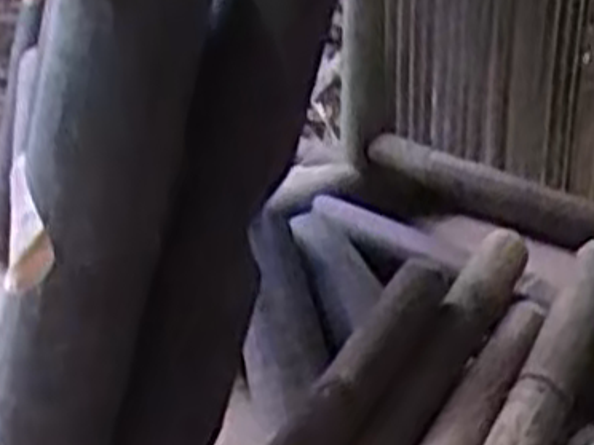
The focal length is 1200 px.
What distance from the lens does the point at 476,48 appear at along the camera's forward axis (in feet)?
4.103

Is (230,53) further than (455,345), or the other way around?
(455,345)

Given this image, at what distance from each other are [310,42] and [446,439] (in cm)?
39.1

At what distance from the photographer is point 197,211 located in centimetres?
62.4

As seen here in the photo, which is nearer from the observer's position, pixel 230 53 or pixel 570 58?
pixel 230 53

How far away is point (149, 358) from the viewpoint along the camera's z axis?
0.673 meters

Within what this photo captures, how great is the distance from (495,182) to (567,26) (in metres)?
0.192

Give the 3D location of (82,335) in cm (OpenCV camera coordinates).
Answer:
(-11.5, 6.1, 65.4)

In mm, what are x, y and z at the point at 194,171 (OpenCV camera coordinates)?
(-51, -25, 606)

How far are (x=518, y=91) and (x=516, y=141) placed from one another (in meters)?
0.059

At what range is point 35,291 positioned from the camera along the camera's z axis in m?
0.648

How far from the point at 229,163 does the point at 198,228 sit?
1.50 inches

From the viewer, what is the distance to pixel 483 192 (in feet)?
4.304

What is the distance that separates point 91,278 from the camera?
628 mm

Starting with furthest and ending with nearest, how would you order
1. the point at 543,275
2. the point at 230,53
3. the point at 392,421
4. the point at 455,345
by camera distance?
the point at 543,275 > the point at 455,345 > the point at 392,421 > the point at 230,53

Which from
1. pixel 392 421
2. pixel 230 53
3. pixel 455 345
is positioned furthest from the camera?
pixel 455 345

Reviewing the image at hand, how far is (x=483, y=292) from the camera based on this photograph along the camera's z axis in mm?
1034

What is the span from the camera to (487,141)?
1.276m

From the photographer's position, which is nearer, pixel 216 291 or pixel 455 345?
pixel 216 291

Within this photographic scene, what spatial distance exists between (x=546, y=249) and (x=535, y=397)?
360mm

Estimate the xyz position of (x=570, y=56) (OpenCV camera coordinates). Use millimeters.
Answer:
(273, -166, 1187)

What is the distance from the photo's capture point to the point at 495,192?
4.235 ft

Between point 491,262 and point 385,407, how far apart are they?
228mm
